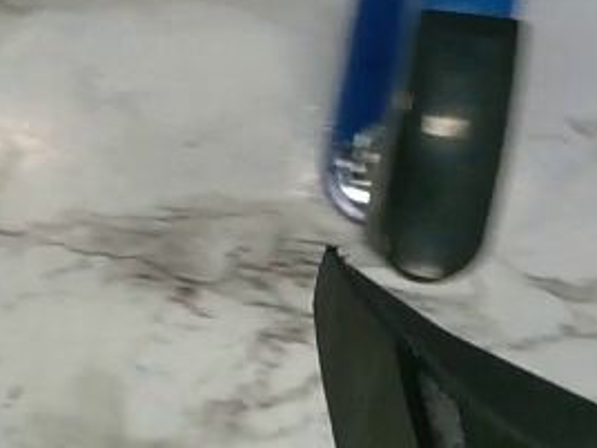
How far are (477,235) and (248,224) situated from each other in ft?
0.270

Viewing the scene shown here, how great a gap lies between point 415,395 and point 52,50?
0.182 metres

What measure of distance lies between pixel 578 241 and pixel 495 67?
9.7cm

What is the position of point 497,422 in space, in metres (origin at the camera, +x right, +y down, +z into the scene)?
(0.018, 0.018, 0.086)

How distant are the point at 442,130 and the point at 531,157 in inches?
2.96

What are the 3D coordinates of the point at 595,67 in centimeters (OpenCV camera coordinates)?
(8.3, -4.5, 26.3)

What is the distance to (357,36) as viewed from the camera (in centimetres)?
25.2

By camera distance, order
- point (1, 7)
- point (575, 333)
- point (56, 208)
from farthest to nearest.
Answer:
point (575, 333), point (56, 208), point (1, 7)

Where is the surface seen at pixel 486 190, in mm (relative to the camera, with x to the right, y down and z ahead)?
(42, -8, 211)

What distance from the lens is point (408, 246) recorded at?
21.4cm

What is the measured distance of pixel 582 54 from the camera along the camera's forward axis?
0.261 metres

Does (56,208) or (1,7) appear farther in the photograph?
(56,208)

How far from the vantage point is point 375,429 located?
11.8cm

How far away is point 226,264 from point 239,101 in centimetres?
5.3

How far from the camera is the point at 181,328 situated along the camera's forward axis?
286 millimetres

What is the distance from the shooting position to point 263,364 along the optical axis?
0.294m

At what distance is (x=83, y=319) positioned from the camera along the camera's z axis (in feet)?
0.927

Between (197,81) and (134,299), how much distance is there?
7.5cm

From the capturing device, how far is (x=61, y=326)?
0.929 feet

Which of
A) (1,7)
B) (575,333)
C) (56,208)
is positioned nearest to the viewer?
(1,7)

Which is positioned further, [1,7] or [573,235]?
[573,235]

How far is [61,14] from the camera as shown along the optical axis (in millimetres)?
243

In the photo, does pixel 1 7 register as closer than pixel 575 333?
Yes
